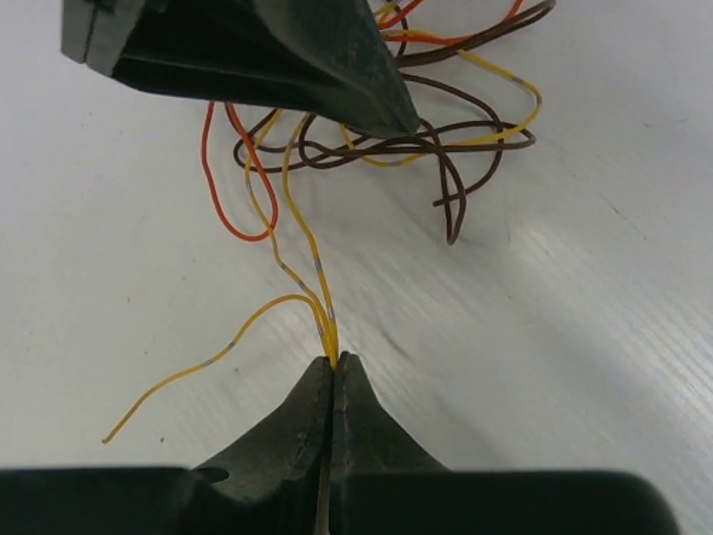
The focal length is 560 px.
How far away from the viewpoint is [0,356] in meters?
0.254

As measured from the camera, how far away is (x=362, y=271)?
199 millimetres

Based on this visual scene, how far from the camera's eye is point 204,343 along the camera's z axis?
218mm

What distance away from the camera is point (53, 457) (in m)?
0.240

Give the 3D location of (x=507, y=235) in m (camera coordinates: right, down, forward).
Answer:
(0.049, -0.010, 0.183)

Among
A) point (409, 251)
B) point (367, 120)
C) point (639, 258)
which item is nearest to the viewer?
point (367, 120)

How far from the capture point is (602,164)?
175mm

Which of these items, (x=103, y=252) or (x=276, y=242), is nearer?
(x=276, y=242)

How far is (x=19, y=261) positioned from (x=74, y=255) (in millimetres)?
33

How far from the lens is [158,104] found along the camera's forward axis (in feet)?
0.765

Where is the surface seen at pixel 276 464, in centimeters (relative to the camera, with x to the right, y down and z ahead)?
(-1.1, 2.7, 7.7)

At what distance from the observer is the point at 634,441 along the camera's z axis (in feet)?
0.545

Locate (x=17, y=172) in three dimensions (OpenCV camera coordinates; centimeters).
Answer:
(-15.5, -4.3, 25.8)

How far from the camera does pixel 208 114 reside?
8.81 inches

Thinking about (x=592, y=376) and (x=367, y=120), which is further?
(x=592, y=376)

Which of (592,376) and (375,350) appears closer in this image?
(592,376)

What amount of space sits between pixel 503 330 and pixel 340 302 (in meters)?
0.057

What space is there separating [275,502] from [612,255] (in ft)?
0.515

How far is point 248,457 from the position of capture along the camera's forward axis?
0.262 feet

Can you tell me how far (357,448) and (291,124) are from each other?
15.3 cm

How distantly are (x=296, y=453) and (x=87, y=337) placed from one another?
188mm

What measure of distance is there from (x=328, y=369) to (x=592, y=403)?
9.1 cm

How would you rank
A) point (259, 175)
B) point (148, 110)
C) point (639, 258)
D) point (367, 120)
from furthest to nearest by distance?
point (148, 110) > point (259, 175) > point (639, 258) > point (367, 120)
